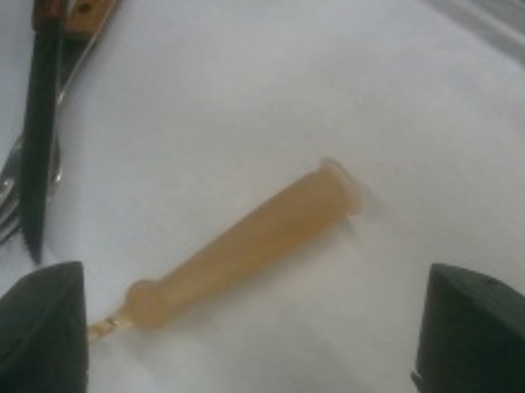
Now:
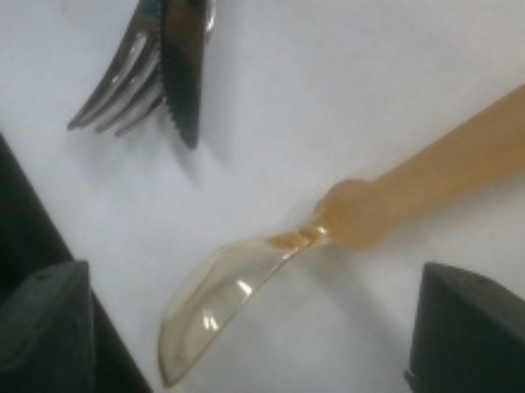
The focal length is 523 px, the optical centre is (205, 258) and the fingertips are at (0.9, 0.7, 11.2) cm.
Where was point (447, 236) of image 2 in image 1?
[226, 314]
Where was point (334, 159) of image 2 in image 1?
[145, 262]
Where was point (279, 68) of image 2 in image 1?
[108, 199]
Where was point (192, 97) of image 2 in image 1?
[38, 227]
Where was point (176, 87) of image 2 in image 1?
[28, 220]
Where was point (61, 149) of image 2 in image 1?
out of view
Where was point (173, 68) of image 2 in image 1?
[26, 207]
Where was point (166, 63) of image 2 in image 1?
[22, 204]
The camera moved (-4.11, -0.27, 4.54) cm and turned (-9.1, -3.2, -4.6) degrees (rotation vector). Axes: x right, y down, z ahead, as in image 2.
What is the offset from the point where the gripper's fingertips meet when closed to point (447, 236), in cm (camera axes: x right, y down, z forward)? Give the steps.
Same point in image 1: (226, 314)
Lens distortion: small
Corrected for the turn = (226, 314) rotated by (9.1, 3.2, 4.6) degrees = (254, 233)
Parallax in x = 254 - 447 = -193 px
Pixels from centre = 254 - 205 = 49 px
Depth = (focal length * move right - pixels from centre * move ahead) / parallax = (523 * (-4.11) - 49 * 4.54) / (-193) = (-2149.53 - 222.46) / (-193) = -2371.99 / (-193) = 12.3 cm
Right of the camera = (x - centre x) * depth / focal length = (447 - 205) * 12.3 / 523 = 5.7 cm
Down from the camera = (y - centre y) * depth / focal length = (236 - 258) * 12.3 / 523 = -0.5 cm
From the fingertips = (right, down, depth) - fingertips = (5.7, -0.5, 12.3) - (0.9, 0.7, 11.2) = (4.8, -1.2, 1.1) cm
Would closing now pinch that exact spot? maybe
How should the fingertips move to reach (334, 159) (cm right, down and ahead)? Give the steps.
Same point in image 1: (145, 262)
Lens distortion: small
Corrected for the turn = (145, 262) rotated by (9.1, 3.2, 4.6) degrees = (177, 175)
Parallax in x = 177 - 334 = -157 px
Pixels from centre = 177 - 205 = -28 px
Depth = (focal length * move right - pixels from centre * move ahead) / parallax = (523 * (-4.11) - (-28) * 4.54) / (-157) = (-2149.53 - (-127.12)) / (-157) = -2022.41 / (-157) = 12.9 cm
Right of the camera = (x - centre x) * depth / focal length = (334 - 205) * 12.9 / 523 = 3.2 cm
Down from the camera = (y - centre y) * depth / focal length = (159 - 258) * 12.9 / 523 = -2.4 cm
From the fingertips = (right, down, depth) - fingertips = (3.2, -2.4, 12.9) - (0.9, 0.7, 11.2) = (2.3, -3.1, 1.7) cm
Would closing now pinch that exact spot? no
